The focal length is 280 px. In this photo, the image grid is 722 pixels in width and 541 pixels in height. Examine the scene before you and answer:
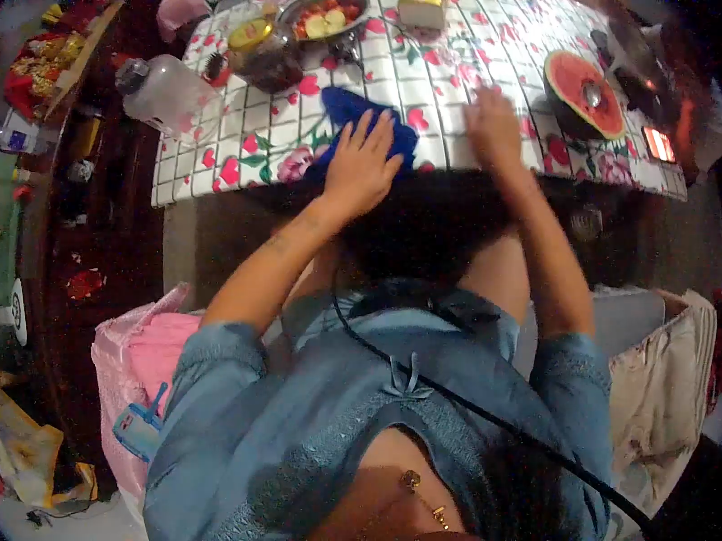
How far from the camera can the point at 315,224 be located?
13.91 inches

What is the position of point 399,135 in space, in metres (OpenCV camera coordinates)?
(0.065, -0.210, 0.395)

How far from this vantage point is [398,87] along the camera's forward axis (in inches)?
15.99

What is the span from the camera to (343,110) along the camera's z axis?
413mm

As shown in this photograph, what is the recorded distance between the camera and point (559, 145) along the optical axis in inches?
14.13

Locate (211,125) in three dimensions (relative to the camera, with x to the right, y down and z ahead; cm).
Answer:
(-30.2, -30.3, 45.4)

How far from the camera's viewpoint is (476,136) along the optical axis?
1.120ft

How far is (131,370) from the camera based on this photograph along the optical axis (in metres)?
0.519

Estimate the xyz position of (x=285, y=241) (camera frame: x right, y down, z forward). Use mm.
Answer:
(-95, -37, 340)

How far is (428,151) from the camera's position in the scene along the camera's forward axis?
0.394m

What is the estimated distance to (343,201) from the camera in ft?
1.214

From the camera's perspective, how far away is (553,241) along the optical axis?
0.291 meters
